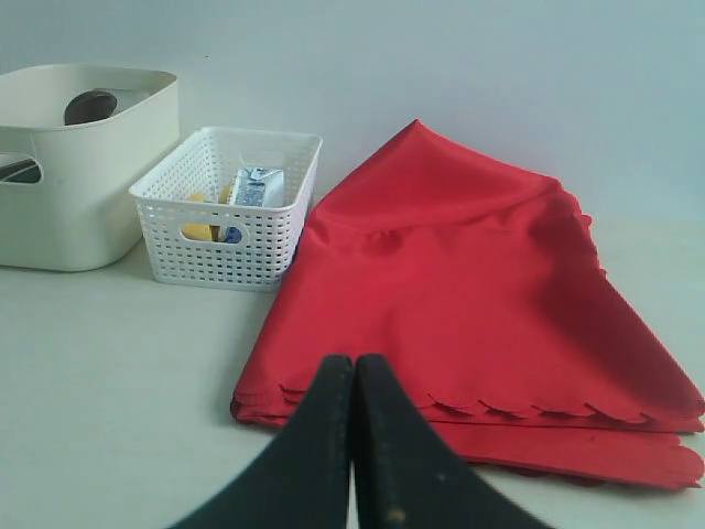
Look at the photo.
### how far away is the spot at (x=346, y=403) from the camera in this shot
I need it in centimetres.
9.4

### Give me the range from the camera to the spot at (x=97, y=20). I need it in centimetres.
61.7

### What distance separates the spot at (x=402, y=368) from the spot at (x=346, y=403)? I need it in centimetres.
31.5

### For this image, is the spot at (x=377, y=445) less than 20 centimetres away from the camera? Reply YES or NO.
YES

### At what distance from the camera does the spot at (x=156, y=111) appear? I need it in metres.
0.555

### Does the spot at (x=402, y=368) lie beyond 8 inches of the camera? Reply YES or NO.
YES

